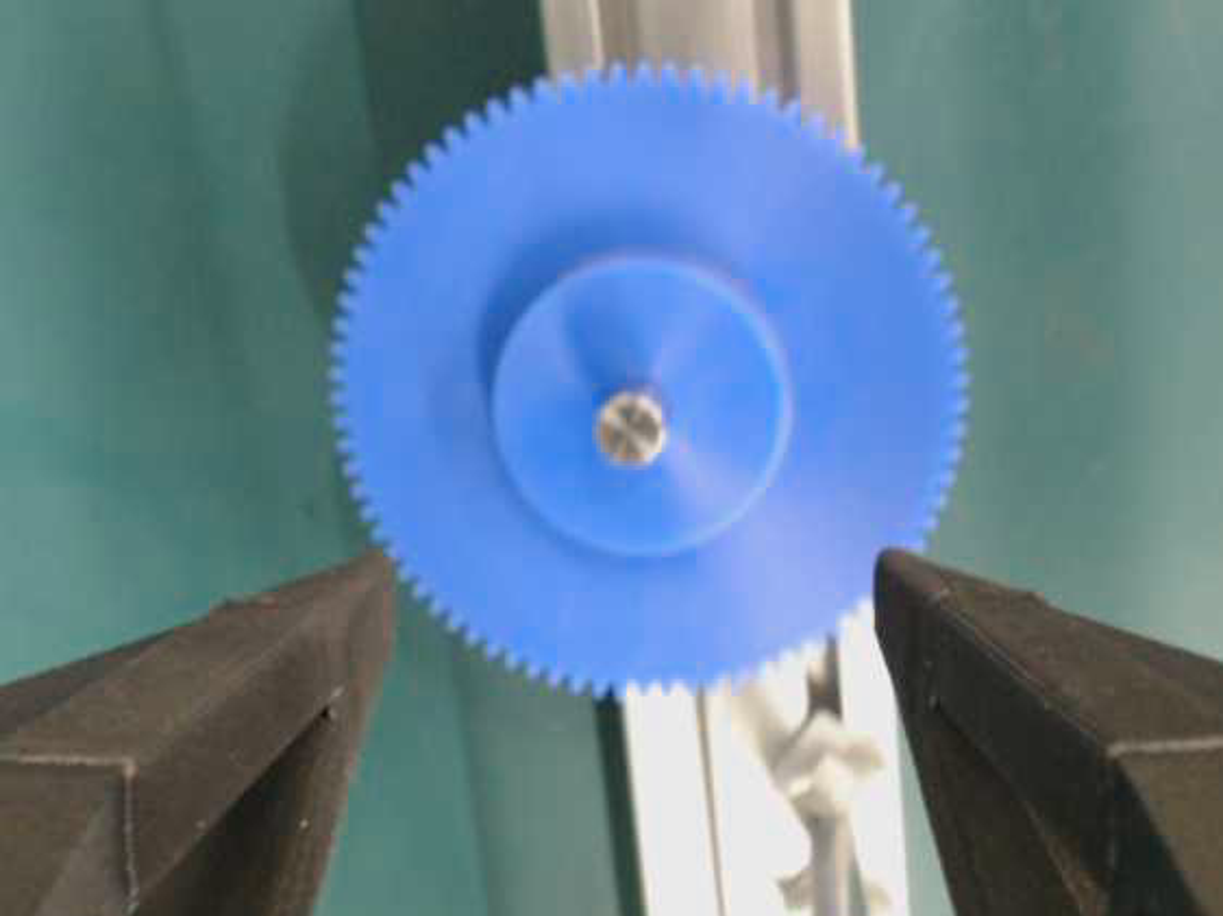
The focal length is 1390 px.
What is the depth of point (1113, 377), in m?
0.312
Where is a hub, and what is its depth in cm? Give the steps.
Location: (634, 427)
Endpoints: (496, 368), (787, 441)
Size in the image = √((787 - 496)² + (441 - 368)²) = 300 px
True size ≈ 5.6 cm
Depth = focal length × true size / size in the image = 1390 × 5.6 / 300 = 25.9 cm
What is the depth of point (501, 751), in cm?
34.5
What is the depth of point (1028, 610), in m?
0.132
